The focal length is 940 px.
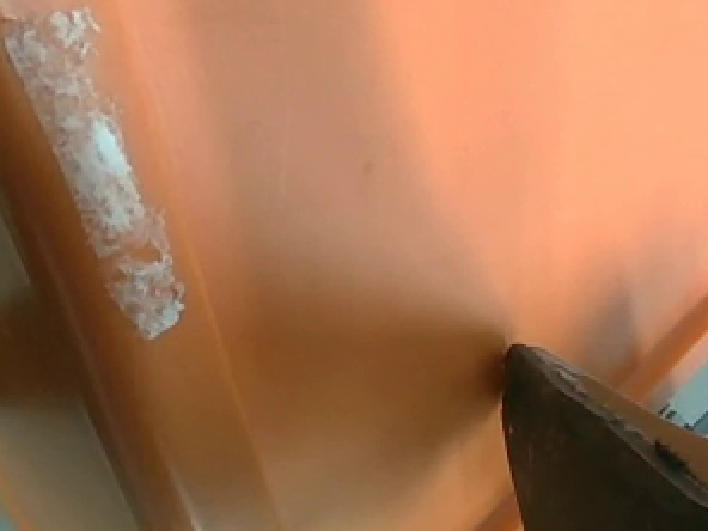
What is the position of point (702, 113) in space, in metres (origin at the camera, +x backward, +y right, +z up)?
(-0.175, 0.061, 0.027)

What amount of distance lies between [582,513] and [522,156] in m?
0.049

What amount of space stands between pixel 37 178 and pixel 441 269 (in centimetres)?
6.5

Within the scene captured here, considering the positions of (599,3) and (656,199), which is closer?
(599,3)

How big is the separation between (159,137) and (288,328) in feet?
0.106

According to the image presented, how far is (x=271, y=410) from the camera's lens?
114 mm

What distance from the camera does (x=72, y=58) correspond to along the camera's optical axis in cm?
7.9

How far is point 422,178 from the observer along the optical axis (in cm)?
12.2

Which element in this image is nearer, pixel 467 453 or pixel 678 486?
pixel 678 486

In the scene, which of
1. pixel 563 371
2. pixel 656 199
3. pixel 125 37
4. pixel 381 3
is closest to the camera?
pixel 125 37

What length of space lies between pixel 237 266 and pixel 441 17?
0.040 m

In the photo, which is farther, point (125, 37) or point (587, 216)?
point (587, 216)

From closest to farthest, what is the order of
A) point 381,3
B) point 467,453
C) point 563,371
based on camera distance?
point 381,3
point 563,371
point 467,453

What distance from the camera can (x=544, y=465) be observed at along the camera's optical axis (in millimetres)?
131

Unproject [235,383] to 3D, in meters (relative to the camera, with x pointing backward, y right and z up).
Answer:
(-0.108, -0.014, -0.014)

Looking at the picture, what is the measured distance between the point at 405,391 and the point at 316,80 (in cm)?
5.0

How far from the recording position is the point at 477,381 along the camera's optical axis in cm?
14.7

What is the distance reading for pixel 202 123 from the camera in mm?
94

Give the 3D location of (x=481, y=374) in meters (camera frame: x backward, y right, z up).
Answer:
(-0.148, 0.019, -0.017)

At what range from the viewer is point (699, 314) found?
0.204 m

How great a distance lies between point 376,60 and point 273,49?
0.052 ft

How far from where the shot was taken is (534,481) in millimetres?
135

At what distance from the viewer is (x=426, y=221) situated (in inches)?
4.94
